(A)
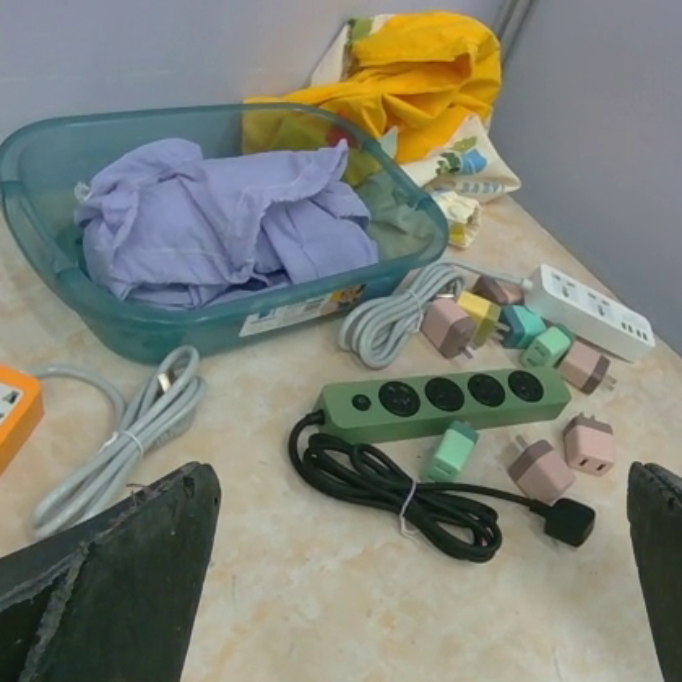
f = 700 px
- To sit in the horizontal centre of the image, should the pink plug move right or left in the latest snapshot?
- left
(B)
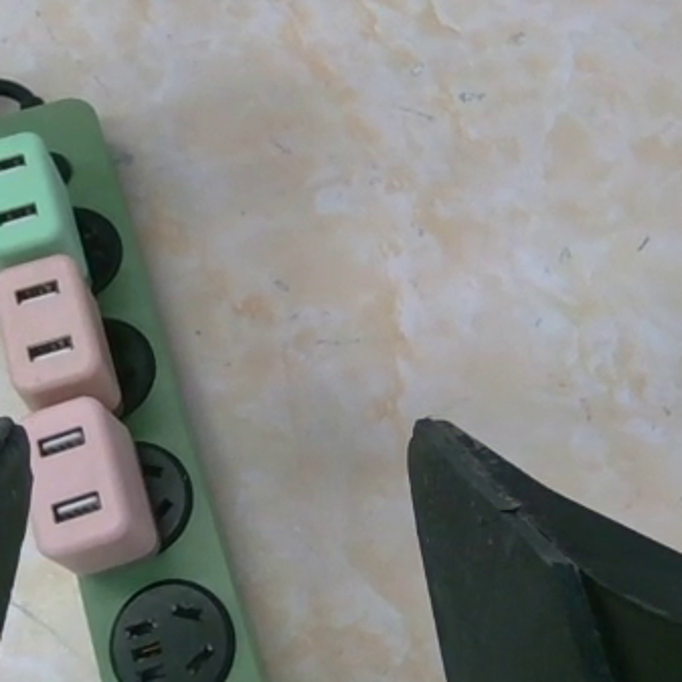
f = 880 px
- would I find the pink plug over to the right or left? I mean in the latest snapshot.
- left
